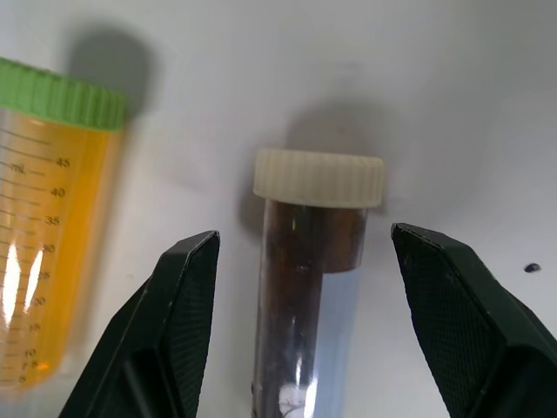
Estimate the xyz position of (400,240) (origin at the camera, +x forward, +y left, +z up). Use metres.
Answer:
(0.099, -0.036, -0.009)

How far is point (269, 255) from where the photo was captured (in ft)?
0.324

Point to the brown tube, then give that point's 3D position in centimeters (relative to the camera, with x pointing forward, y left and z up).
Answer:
(309, 287), at (9.4, -0.9, -2.2)

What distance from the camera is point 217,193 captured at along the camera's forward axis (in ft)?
0.369

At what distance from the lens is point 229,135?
4.30 inches

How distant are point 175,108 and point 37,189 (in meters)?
0.047

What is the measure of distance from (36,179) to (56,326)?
5.0cm

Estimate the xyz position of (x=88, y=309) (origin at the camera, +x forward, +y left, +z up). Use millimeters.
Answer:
(127, 69, -38)

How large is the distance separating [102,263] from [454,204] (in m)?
0.119

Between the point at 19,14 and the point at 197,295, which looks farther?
the point at 19,14

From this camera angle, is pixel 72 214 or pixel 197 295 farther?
pixel 72 214

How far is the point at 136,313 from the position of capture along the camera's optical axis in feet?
0.211

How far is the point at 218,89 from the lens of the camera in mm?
107

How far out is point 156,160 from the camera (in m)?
0.114

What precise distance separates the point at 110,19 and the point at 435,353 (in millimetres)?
132

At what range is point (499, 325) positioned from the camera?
0.059m

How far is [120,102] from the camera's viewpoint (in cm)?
10.3
